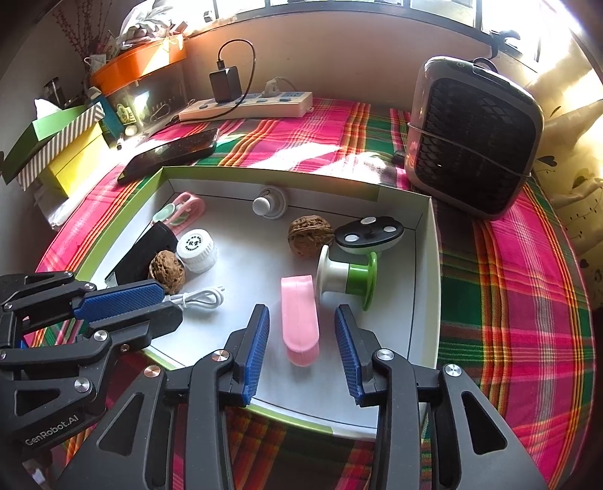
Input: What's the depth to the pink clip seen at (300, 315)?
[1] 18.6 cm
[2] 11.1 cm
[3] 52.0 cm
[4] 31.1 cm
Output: [2]
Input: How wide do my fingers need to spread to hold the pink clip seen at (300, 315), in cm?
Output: 1.8 cm
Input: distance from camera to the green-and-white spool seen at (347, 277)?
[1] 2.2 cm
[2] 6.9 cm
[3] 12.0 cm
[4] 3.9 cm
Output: [3]
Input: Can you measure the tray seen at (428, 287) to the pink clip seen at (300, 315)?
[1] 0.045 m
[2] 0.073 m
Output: [2]
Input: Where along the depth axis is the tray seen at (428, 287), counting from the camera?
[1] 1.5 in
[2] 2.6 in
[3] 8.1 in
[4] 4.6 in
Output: [4]
